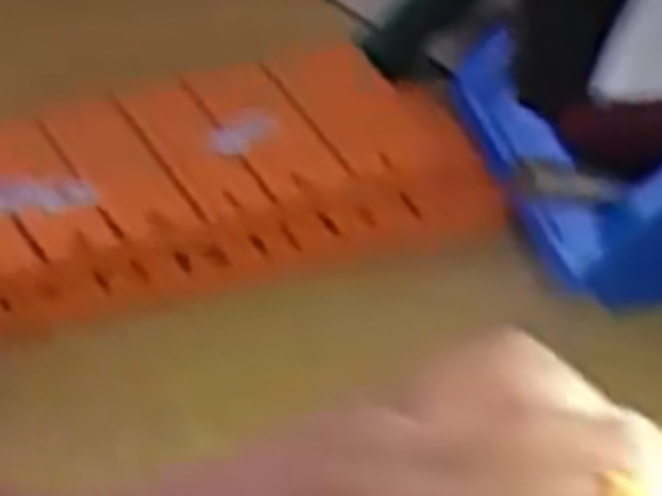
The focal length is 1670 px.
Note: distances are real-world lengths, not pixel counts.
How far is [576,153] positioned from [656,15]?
61 millimetres

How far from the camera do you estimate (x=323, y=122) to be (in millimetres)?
655

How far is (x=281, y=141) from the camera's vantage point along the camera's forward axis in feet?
2.13

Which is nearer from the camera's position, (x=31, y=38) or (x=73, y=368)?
(x=73, y=368)

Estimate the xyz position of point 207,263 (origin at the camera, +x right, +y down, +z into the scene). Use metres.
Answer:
(-0.045, 0.006, 0.607)

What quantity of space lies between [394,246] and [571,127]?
8.4 cm

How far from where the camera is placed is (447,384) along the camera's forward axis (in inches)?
12.02

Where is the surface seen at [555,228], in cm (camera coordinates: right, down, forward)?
(7.9, -0.7, 60.2)

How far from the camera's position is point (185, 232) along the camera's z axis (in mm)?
605

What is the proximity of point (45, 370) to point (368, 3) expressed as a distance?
0.27m

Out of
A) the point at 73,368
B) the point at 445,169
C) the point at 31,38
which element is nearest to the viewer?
the point at 73,368

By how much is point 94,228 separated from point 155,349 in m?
0.05

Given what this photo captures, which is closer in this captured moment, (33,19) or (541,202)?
(541,202)

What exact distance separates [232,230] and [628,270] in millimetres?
140

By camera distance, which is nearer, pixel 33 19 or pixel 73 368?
pixel 73 368

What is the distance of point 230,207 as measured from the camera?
2.005 ft

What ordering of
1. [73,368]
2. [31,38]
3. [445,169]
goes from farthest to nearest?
1. [31,38]
2. [445,169]
3. [73,368]

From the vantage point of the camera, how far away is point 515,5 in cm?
69.5

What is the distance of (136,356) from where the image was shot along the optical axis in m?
0.59

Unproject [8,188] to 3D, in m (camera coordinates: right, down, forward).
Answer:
(-0.119, -0.022, 0.610)

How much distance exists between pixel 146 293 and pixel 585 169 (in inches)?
6.40

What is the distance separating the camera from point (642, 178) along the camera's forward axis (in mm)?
600

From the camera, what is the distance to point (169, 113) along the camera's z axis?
65.5 cm
